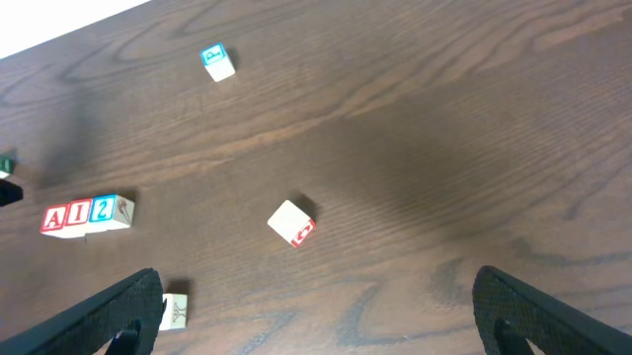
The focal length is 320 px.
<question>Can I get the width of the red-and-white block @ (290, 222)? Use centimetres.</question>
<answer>4 cm.</answer>
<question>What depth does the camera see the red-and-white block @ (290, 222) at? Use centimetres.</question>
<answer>30 cm.</answer>
